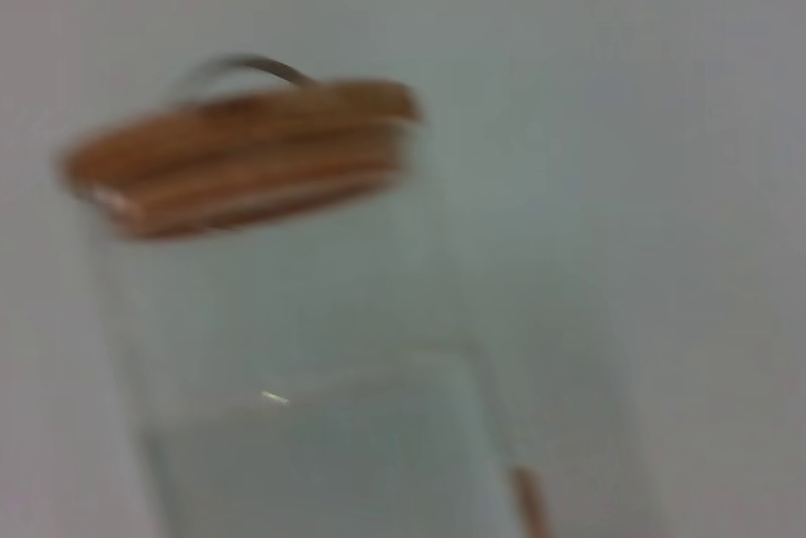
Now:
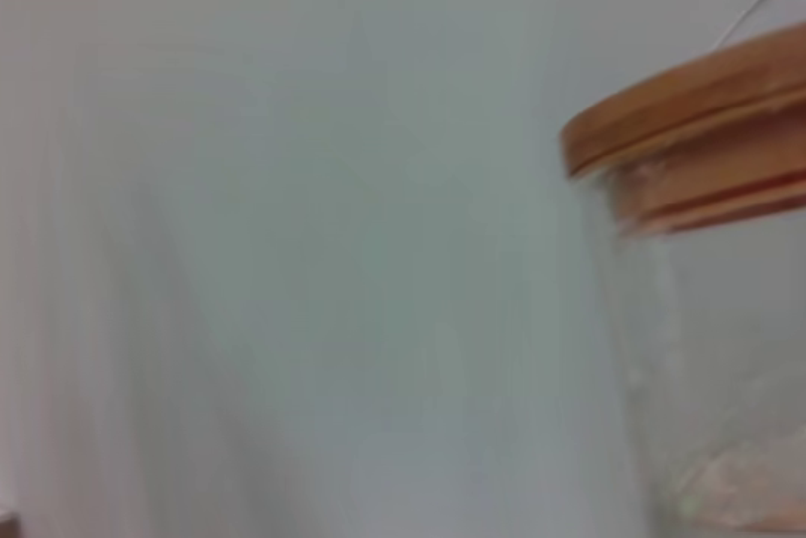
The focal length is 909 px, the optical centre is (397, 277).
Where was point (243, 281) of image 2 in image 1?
out of view
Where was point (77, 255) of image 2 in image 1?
out of view
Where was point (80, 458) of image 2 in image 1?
out of view
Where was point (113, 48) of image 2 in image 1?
out of view
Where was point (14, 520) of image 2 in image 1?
out of view
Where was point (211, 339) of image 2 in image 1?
out of view
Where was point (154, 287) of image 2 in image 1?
out of view
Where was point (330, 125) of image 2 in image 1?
out of view
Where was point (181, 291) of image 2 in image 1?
out of view
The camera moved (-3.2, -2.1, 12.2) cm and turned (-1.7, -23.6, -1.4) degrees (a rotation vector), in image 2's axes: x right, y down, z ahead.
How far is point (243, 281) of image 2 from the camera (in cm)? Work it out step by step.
Same point in image 1: out of view, so can't triangulate
Estimated depth ≈ 93.4 cm
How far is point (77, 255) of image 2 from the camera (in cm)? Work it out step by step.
Same point in image 1: out of view, so can't triangulate
Estimated depth ≈ 123.2 cm
